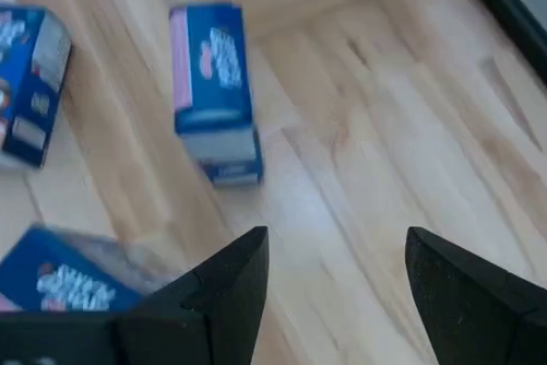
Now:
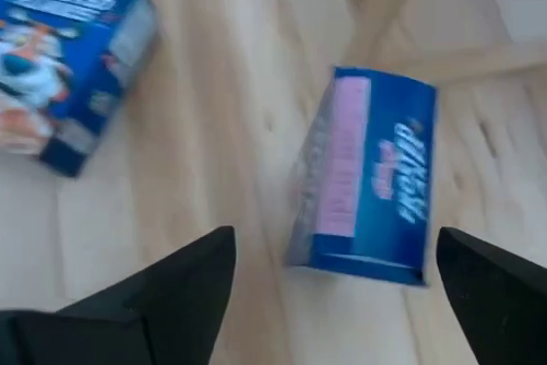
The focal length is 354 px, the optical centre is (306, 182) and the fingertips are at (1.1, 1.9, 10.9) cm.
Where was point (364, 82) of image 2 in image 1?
[184, 14]
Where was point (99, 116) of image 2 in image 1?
[41, 114]
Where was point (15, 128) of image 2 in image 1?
out of view
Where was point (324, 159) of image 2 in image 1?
[173, 69]
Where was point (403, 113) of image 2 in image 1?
[214, 23]
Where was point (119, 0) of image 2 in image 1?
[28, 23]
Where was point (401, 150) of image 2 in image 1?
[216, 45]
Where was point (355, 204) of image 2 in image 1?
[190, 84]
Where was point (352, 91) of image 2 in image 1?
[178, 23]
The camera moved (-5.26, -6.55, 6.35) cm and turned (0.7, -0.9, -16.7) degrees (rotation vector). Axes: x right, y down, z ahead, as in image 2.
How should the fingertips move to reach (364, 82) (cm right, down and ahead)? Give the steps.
Match in image 1: (184, 14)
Lens distortion: small
With the camera's turn undone = (184, 14) rotated by (-0.7, 0.9, 16.7) degrees = (243, -7)
Parallax in x = 243 - 364 = -121 px
Pixels from centre = 243 - 306 = -63 px
Depth = (focal length × move right - pixels from centre × move ahead) / parallax = (354 × (-5.26) - (-63) × 6.35) / (-121) = (-1862.04 - (-400.05)) / (-121) = -1461.99 / (-121) = 12.1 cm
Right of the camera = (x - centre x) × depth / focal length = (364 - 306) × 12.1 / 354 = 2.0 cm
Down from the camera = (y - centre y) × depth / focal length = (82 - 182) × 12.1 / 354 = -3.4 cm
Offset = (right, down, depth) - fingertips = (2.0, -3.4, 12.1) - (1.1, 1.9, 10.9) = (0.9, -5.3, 1.2) cm
Would closing now pinch that exact spot? no
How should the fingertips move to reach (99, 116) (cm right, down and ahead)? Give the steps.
Match in image 1: (41, 114)
Lens distortion: small
With the camera's turn undone = (41, 114) rotated by (-0.7, 0.9, 16.7) degrees = (80, 48)
Parallax in y = 48 - 116 = -68 px
Pixels from centre = 48 - 182 = -134 px
Depth = (focal length × move down - pixels from centre × move ahead) / parallax = (354 × (-6.55) - (-134) × 6.35) / (-68) = (-2318.7 - (-850.9)) / (-68) = -1467.8 / (-68) = 21.6 cm
Right of the camera ≈ -12.8 cm
Down from the camera ≈ -4.1 cm
Offset = (right, down, depth) - fingertips = (-12.8, -4.1, 21.6) - (1.1, 1.9, 10.9) = (-13.9, -6.0, 10.7) cm
Would closing now pinch that exact spot? no
